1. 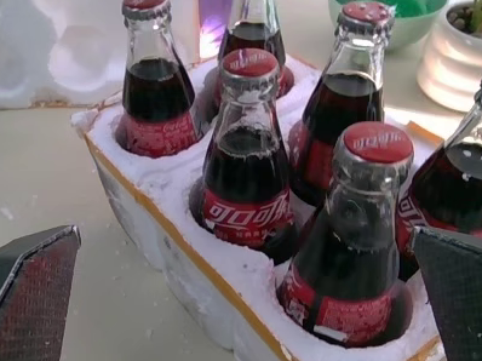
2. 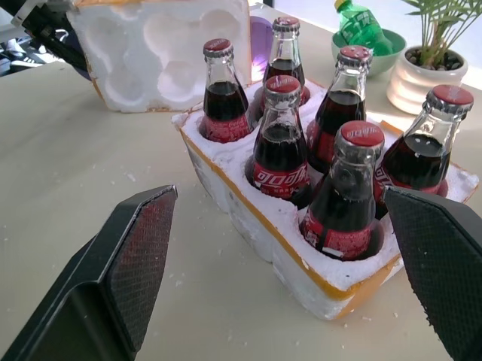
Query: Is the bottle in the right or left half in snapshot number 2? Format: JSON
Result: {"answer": "right"}
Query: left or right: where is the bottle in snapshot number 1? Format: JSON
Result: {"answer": "right"}
